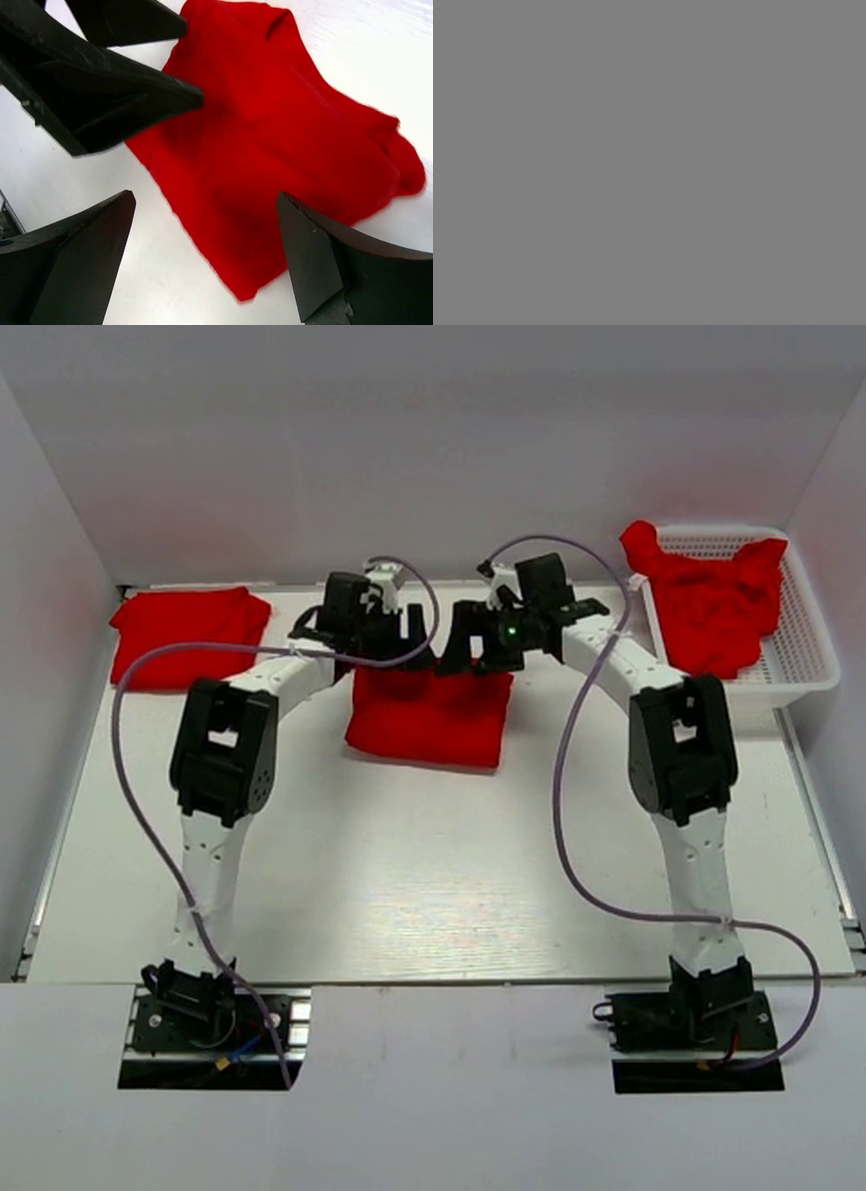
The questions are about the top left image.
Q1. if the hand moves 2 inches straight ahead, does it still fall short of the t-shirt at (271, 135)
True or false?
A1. true

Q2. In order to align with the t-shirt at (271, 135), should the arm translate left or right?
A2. right

